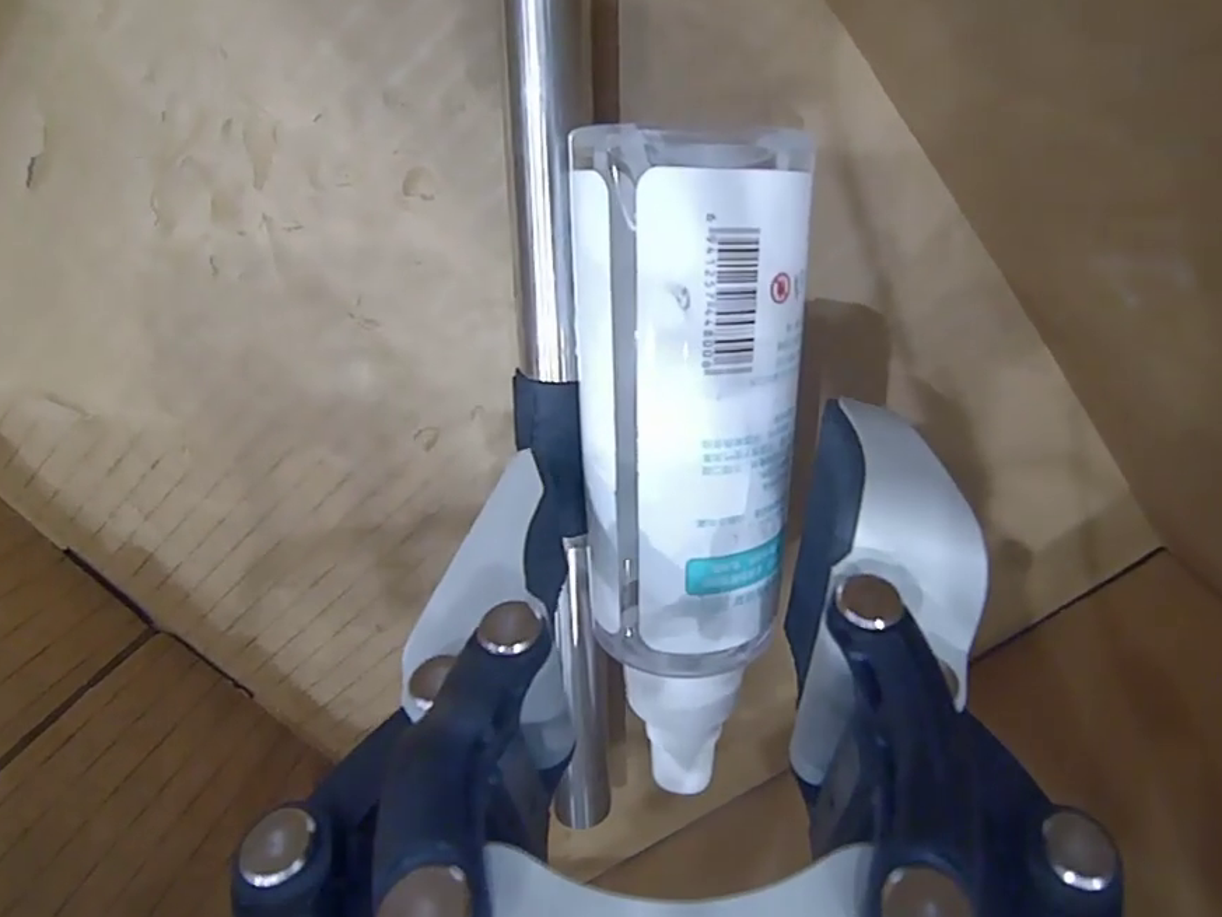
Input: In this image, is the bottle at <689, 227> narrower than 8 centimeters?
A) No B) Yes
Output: B
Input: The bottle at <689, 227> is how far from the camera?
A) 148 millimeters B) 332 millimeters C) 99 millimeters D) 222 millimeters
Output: C
